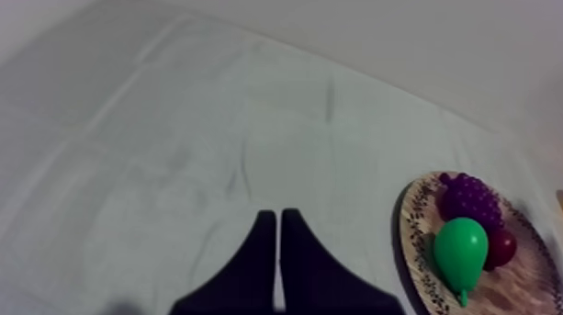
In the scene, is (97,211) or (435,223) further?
(435,223)

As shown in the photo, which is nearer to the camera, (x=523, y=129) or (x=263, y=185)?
(x=263, y=185)

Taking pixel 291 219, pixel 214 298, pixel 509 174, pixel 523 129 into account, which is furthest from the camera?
pixel 523 129

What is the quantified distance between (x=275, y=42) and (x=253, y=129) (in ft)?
0.875

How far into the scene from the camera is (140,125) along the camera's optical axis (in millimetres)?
400

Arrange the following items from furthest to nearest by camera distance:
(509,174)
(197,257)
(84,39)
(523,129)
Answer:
1. (523,129)
2. (509,174)
3. (84,39)
4. (197,257)

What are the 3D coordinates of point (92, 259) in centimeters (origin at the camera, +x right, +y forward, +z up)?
(-16.6, 27.1, -9.0)

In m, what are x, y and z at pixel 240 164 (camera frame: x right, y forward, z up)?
(-0.046, 0.399, -0.008)

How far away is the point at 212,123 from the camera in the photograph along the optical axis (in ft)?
1.436

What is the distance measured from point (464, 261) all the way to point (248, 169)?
25.3cm

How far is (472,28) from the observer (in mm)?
558

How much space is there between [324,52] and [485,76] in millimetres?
333

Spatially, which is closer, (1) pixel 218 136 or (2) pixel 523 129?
(1) pixel 218 136

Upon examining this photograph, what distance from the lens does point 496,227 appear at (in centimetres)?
36.6

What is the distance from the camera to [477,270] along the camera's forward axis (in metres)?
0.307

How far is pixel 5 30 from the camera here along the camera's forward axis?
381 mm

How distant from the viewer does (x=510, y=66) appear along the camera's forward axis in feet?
1.935

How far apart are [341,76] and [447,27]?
22.6cm

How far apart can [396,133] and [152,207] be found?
38.4 centimetres

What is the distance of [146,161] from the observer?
14.41 inches

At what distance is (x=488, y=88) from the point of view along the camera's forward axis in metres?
0.634

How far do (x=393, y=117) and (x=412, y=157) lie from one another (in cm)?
9.7

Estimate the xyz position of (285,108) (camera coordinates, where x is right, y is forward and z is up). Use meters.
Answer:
(0.005, 0.501, 0.069)
